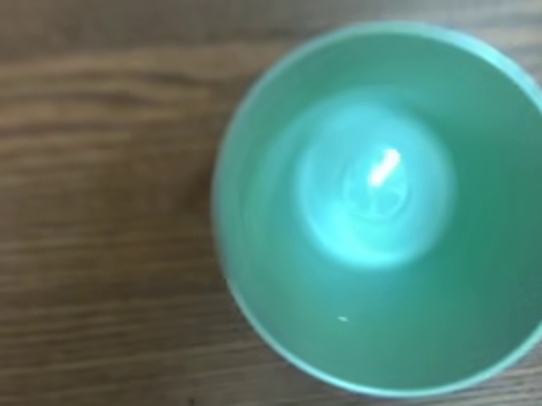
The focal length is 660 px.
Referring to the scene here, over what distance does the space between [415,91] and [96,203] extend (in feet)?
0.35

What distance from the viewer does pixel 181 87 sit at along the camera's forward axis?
218 millimetres

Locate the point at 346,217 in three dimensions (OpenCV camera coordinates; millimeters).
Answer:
(25, 5, 213)

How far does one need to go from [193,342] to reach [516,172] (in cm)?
12.2

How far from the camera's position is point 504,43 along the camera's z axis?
0.21 m

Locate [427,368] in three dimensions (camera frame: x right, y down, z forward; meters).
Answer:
(0.036, 0.038, 0.146)

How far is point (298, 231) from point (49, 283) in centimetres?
8.4

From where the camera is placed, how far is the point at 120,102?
0.22 metres

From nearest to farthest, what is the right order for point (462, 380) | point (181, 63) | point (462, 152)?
point (462, 380) < point (462, 152) < point (181, 63)

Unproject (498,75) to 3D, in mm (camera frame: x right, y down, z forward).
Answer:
(54, -30, 152)

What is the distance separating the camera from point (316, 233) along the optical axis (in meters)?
0.21

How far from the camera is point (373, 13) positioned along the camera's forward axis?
0.688 feet

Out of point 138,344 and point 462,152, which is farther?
point 138,344

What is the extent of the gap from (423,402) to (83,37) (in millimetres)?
162

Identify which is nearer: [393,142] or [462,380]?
[462,380]

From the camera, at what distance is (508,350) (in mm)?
136

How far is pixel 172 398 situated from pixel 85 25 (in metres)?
0.12

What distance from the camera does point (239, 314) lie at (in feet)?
0.73

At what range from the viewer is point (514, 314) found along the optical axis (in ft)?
0.48

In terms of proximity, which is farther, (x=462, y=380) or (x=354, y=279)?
(x=354, y=279)

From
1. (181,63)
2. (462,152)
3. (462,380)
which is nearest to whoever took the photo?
(462,380)

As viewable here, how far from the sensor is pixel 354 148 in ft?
0.69

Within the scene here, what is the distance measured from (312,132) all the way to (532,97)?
81 mm
